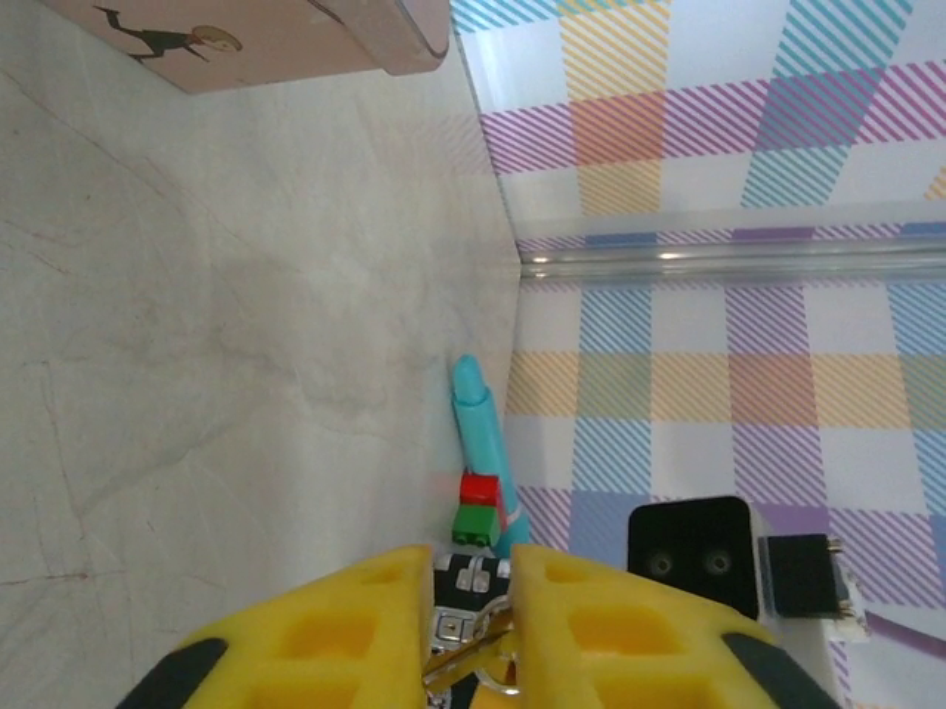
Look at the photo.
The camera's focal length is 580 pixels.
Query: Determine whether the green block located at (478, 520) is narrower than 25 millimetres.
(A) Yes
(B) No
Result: B
